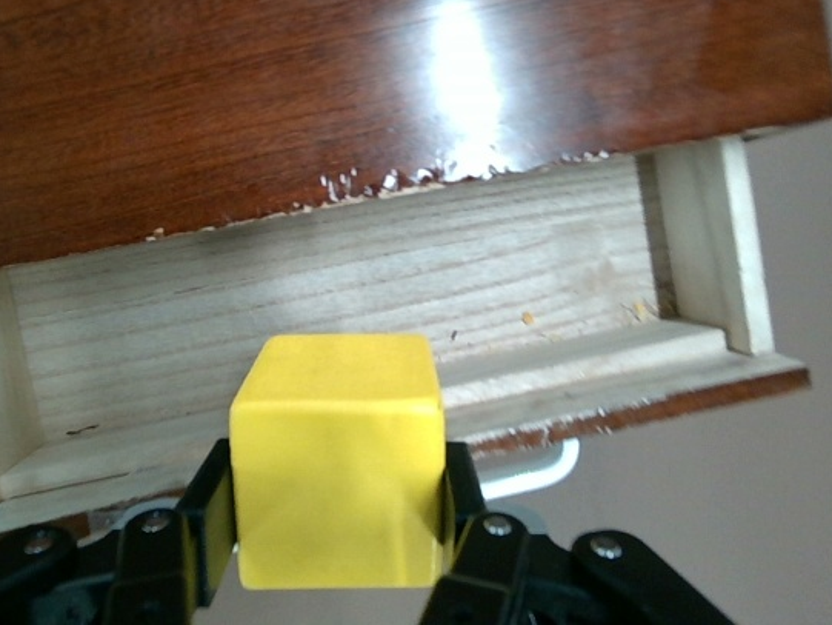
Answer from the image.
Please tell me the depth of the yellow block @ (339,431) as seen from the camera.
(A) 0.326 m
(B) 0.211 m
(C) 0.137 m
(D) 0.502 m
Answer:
(C)
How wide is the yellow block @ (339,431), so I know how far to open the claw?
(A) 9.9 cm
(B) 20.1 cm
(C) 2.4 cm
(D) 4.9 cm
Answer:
(D)
